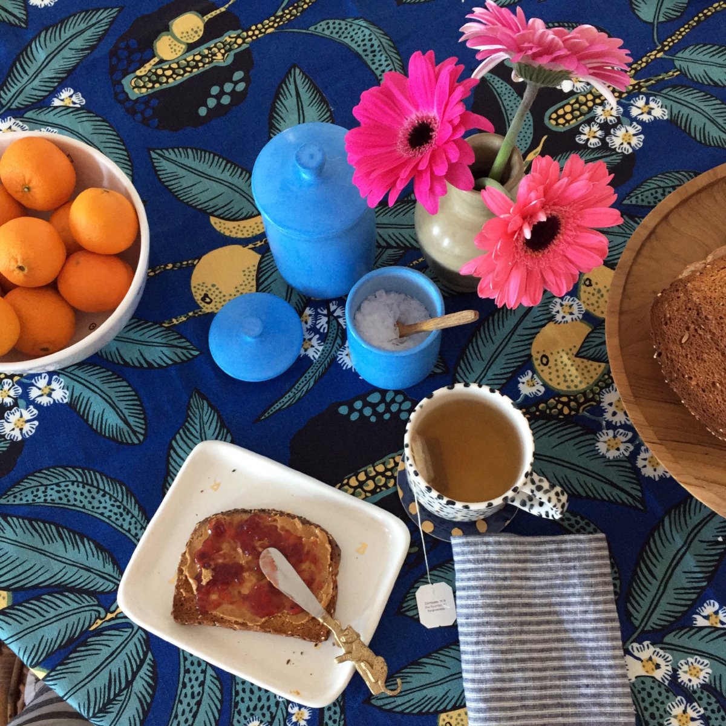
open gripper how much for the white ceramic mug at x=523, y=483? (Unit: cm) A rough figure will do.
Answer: 9
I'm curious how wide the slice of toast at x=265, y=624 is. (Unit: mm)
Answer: 113
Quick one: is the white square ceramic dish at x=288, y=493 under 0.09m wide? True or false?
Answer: false
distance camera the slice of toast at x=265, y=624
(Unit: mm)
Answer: 665
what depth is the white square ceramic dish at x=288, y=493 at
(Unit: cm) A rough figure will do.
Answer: 70
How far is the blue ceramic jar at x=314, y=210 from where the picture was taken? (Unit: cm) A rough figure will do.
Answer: 64
